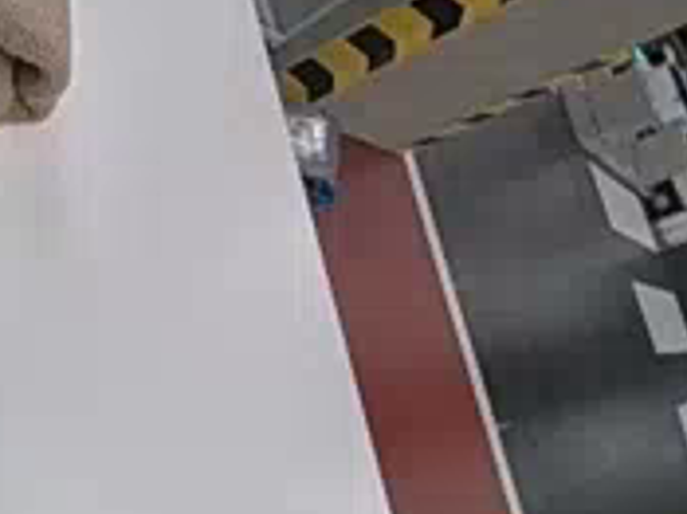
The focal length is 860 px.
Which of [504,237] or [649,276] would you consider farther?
[649,276]

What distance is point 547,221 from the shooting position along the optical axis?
15.804 ft

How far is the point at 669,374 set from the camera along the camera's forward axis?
6296 millimetres

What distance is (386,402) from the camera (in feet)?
8.298

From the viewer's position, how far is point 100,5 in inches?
14.64

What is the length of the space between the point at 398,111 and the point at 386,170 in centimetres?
41.6

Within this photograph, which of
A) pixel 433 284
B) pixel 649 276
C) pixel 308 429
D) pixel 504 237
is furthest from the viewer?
pixel 649 276

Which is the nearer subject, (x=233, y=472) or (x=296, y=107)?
(x=233, y=472)

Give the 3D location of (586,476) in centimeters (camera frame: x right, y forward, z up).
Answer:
(104.8, 381.1, -96.0)

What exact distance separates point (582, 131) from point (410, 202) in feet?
12.539

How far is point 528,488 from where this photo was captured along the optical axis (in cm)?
317.7

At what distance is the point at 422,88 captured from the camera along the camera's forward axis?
252.7 centimetres

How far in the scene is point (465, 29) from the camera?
2.235m

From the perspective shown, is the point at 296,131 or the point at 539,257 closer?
the point at 296,131

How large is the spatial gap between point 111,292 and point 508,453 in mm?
2968

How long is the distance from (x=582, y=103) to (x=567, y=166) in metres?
1.003

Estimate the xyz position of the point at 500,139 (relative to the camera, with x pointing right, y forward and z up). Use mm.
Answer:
(792, 4532, 606)

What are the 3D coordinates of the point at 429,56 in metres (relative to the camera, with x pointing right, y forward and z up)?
(0.222, 2.331, 0.534)

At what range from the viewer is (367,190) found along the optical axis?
284.5cm

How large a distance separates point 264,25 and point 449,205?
56.31 inches

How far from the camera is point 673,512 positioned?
4.930 metres

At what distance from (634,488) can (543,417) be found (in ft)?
3.760

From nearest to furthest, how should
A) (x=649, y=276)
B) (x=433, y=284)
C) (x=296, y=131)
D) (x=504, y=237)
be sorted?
(x=296, y=131) → (x=433, y=284) → (x=504, y=237) → (x=649, y=276)
